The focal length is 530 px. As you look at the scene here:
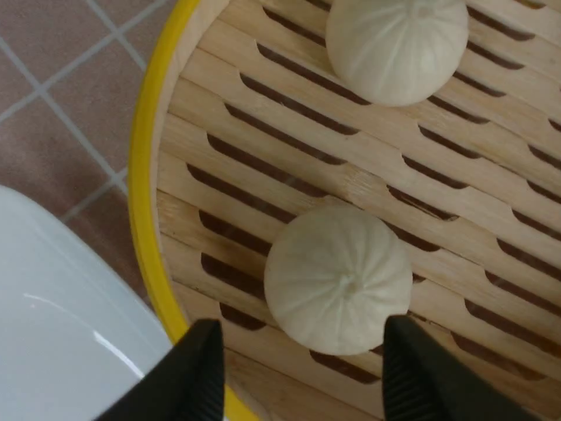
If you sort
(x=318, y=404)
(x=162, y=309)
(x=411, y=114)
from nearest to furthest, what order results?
1. (x=162, y=309)
2. (x=318, y=404)
3. (x=411, y=114)

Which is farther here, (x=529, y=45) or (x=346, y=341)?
(x=529, y=45)

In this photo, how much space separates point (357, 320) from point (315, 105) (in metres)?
0.09

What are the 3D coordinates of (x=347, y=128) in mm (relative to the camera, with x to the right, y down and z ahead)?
(28, -34, 219)

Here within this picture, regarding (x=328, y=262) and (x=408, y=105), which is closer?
(x=328, y=262)

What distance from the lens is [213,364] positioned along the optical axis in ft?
0.34

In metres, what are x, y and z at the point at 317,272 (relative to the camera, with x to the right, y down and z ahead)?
(0.012, 0.020, 0.173)

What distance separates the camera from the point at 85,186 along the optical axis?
0.757ft

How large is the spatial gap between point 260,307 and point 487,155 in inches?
4.53

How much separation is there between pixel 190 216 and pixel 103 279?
4.2 cm

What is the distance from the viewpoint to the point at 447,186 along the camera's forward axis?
0.727 feet

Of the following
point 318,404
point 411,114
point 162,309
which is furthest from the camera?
point 411,114

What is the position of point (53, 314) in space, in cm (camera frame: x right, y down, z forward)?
(-9.3, 4.2, 21.7)

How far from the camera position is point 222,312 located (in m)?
0.20

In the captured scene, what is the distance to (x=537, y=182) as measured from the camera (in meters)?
0.23

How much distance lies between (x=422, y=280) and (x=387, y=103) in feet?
0.24

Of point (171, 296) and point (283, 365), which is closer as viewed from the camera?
point (171, 296)

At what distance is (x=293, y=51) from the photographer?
219 mm

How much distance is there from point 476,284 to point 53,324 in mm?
173

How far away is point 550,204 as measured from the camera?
0.23m

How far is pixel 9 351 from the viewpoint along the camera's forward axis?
0.705 feet

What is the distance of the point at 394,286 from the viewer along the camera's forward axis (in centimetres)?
18.2
